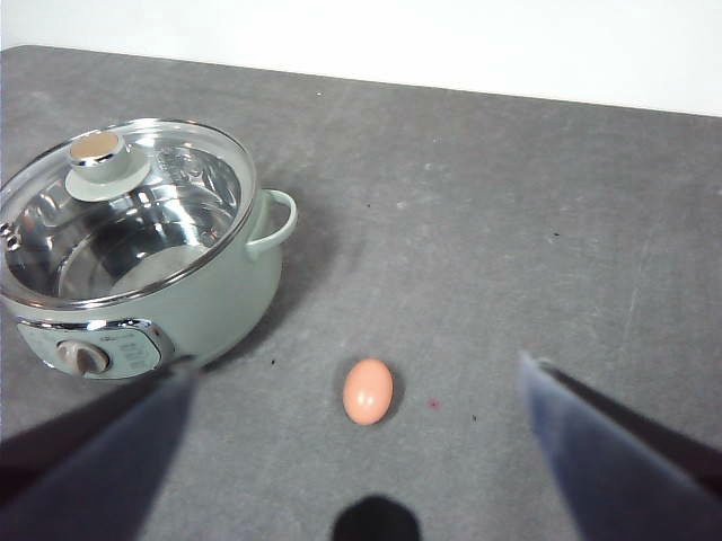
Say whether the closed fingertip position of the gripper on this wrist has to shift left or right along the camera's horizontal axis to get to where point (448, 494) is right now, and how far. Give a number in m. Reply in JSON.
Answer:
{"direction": "right", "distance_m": 0.062}

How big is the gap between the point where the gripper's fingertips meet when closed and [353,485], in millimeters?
318

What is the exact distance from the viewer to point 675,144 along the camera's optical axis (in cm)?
67.6

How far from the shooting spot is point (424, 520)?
39.5cm

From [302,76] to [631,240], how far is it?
0.56 metres

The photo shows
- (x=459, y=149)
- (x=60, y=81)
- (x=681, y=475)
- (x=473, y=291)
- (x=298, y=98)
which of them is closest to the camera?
(x=681, y=475)

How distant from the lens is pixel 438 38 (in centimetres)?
74.6

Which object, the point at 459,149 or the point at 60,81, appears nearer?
the point at 459,149

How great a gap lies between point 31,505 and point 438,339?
0.44 meters

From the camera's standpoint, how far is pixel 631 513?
0.09m

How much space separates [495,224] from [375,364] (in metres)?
0.25

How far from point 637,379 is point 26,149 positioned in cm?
83.5

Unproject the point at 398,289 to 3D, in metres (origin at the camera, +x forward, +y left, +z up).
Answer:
(0.542, -0.031, -0.022)

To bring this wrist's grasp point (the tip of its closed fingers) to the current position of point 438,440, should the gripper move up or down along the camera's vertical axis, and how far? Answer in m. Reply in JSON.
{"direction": "down", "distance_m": 0.121}

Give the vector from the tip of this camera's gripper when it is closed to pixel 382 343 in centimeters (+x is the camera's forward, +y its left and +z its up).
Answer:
(36.6, -1.3, -4.8)

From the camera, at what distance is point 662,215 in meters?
0.59

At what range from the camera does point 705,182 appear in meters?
0.62

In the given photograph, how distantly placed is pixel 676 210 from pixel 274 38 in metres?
0.63

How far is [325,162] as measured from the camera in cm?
68.6

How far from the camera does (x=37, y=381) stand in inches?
19.24

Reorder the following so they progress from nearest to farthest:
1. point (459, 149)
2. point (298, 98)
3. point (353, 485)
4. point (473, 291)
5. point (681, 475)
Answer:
point (681, 475), point (353, 485), point (473, 291), point (459, 149), point (298, 98)

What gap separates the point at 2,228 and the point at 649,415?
57.6 cm

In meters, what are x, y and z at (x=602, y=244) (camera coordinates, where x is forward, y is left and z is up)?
(0.568, -0.259, 0.028)

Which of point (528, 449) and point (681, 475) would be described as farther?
point (528, 449)

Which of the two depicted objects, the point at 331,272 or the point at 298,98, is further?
the point at 298,98

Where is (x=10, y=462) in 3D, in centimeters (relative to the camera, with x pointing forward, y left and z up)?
(7.3, 5.2, -2.8)

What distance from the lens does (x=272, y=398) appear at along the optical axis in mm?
467
